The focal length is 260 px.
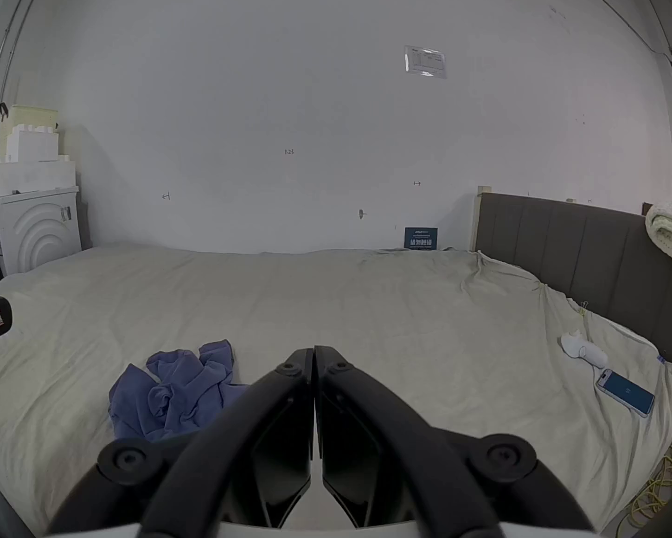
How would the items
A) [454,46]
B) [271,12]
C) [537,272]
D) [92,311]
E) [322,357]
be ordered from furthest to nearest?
1. [454,46]
2. [271,12]
3. [537,272]
4. [92,311]
5. [322,357]

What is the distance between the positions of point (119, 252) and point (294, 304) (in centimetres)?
94.9

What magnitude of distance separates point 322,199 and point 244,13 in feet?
3.492

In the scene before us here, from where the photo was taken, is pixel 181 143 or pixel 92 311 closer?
pixel 92 311

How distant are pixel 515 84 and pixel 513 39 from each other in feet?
1.083

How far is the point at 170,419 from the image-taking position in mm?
234

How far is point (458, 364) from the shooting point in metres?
0.449

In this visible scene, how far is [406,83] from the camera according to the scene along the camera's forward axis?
101.7cm

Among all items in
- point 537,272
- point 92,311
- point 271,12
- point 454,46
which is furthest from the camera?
point 454,46

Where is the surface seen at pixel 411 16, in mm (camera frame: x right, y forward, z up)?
(419, 884, 1254)

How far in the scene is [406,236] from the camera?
4.117 feet

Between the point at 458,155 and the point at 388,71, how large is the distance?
1.753ft

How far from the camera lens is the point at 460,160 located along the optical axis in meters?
1.151

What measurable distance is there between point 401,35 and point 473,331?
52.40 inches

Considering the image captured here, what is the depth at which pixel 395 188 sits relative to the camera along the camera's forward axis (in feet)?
3.866

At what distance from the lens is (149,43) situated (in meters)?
0.804

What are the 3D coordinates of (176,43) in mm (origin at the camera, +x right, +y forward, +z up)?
(-819, 835, 1132)

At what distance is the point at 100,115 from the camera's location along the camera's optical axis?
0.903m

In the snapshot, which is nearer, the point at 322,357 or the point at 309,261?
the point at 322,357

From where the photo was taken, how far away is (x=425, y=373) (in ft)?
1.433

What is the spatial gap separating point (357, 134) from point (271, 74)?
500 millimetres

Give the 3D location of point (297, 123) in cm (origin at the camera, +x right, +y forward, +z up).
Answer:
(-16.6, 105.2, 64.8)

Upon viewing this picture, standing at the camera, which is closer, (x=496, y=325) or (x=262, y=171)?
(x=496, y=325)
